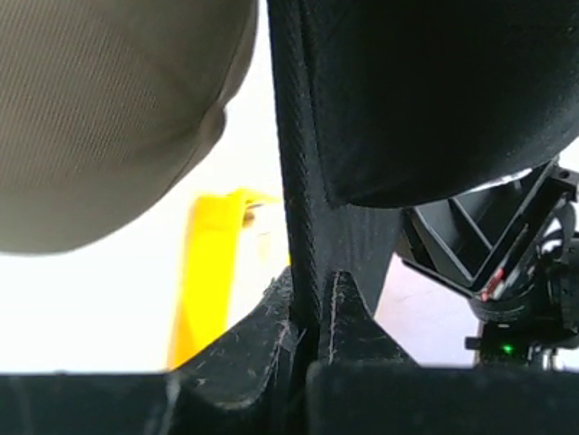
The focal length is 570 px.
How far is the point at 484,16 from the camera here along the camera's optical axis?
0.095 m

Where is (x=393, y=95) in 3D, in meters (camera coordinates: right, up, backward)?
(0.021, 0.024, -0.111)

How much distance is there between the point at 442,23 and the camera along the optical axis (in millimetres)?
98

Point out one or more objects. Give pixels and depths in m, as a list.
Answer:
- fabric [308, 154]: 0.102 m

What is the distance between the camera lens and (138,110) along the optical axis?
0.170m

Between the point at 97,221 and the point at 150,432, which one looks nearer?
the point at 150,432

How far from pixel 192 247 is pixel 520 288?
402mm

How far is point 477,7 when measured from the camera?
94 millimetres

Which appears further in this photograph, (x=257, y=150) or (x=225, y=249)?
(x=257, y=150)

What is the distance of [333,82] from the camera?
0.349 feet

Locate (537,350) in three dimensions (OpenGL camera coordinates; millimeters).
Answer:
(179, -96, -393)

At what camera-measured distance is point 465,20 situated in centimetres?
9.7

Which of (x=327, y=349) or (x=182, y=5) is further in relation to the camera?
(x=182, y=5)

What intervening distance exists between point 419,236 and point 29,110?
0.614 feet

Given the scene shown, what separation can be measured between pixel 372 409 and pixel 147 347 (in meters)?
0.606

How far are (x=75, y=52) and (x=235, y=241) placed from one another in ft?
1.601

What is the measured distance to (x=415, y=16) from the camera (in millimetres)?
98

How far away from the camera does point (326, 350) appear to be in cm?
9.1
